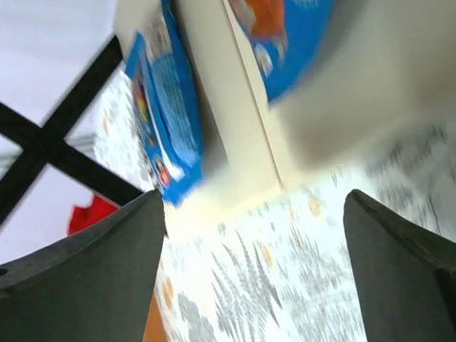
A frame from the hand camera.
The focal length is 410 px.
gripper advance to level with the blue bag at [158, 67] - 4.9 inches
required lateral move for the blue bag at [158, 67] - Left
